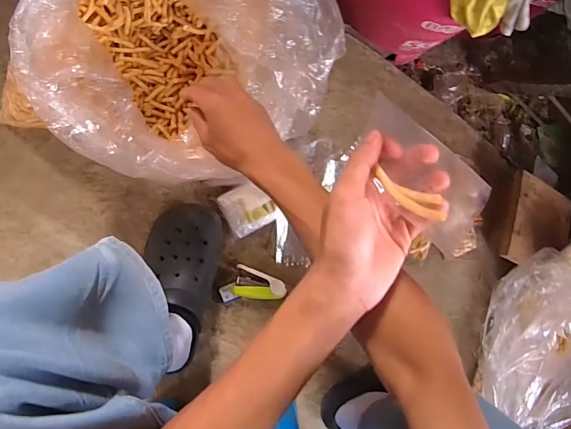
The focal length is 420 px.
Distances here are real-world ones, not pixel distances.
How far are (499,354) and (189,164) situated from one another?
54.4cm

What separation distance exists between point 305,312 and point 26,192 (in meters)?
0.549

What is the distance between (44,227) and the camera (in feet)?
2.010

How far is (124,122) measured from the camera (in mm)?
421

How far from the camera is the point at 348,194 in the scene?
0.292 meters

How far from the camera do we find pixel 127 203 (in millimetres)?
634

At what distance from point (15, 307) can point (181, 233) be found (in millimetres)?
342

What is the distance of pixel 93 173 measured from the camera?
2.042ft

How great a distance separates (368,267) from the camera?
0.297 m

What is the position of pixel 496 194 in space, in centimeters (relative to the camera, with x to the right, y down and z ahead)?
(43.5, -3.5, 77.4)

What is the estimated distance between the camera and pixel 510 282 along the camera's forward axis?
2.153 feet

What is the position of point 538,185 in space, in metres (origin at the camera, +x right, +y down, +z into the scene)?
(0.515, -0.050, 0.728)

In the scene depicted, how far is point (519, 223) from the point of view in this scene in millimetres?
723

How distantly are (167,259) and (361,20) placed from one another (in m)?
0.530

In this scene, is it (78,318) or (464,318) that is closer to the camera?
(78,318)

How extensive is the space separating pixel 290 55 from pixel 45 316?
379 mm

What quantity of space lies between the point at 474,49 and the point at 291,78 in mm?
605

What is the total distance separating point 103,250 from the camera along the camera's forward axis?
444mm

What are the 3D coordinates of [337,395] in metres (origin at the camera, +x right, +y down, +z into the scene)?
(0.106, 0.320, 0.701)
